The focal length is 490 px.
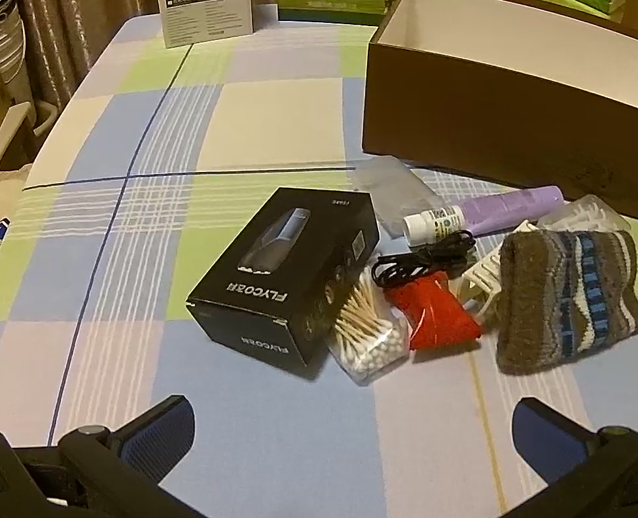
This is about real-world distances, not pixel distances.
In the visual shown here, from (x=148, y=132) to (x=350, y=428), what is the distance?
39.2cm

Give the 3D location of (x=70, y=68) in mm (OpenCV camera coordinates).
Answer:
(-904, -695, 1512)

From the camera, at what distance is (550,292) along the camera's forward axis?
298mm

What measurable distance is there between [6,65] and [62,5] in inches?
12.16

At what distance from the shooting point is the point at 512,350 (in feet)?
0.972

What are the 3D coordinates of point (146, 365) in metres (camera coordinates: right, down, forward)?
(-0.122, 0.073, 0.321)

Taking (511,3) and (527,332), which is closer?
(527,332)

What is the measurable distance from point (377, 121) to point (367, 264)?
158 mm

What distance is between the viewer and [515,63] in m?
0.575

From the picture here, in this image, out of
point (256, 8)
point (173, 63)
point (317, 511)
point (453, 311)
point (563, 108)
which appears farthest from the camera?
point (256, 8)

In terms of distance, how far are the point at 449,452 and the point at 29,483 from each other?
0.260 meters

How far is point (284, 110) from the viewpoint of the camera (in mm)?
529

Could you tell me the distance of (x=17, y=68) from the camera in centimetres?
126.7

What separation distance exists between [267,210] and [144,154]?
0.203 metres

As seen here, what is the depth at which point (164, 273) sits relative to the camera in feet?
1.243

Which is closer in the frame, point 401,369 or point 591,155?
point 401,369

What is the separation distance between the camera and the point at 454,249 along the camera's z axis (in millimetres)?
357

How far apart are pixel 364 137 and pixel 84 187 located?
285 millimetres

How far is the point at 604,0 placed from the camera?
0.576 m

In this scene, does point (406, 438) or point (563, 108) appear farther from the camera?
point (563, 108)

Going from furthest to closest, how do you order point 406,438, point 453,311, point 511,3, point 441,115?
point 511,3 → point 441,115 → point 453,311 → point 406,438

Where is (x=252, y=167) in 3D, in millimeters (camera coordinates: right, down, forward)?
(-64, -88, 464)

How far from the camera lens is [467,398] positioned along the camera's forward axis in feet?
0.987
